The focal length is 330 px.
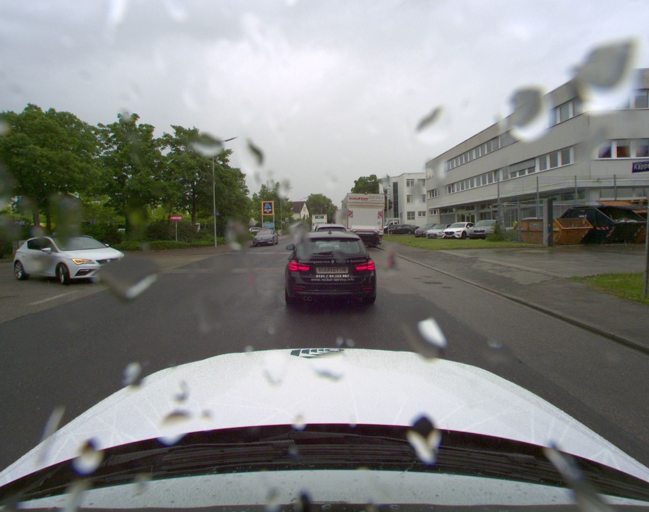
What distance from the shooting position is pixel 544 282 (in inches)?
337

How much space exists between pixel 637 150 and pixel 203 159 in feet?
128

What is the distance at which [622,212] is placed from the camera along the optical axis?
18.6 metres

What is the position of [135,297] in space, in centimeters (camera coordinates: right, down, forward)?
(-434, 92, 752)

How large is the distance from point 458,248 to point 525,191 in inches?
630

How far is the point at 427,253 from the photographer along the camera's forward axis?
17814mm

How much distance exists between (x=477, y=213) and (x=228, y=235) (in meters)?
31.3

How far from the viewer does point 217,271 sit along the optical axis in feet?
39.2

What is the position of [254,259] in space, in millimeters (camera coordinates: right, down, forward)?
(-3368, 145, 15644)

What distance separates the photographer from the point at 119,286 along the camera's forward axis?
28.9 feet

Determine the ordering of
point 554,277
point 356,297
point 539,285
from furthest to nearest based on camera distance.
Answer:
point 554,277 > point 539,285 > point 356,297

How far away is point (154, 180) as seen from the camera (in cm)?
2547

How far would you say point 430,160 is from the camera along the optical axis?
57278 millimetres

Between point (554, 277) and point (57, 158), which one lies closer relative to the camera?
point (554, 277)

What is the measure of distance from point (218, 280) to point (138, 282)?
2.33 meters

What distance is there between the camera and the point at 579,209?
19.3 metres

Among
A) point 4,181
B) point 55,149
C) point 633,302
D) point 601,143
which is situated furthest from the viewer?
point 601,143

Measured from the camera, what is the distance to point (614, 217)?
19.1 m

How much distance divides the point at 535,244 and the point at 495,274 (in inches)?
365

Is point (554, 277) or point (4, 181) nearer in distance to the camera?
point (554, 277)

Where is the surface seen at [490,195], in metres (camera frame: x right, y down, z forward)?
(17.73, -6.41, 35.28)

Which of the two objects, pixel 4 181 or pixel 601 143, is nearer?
pixel 4 181

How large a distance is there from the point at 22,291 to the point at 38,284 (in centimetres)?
138
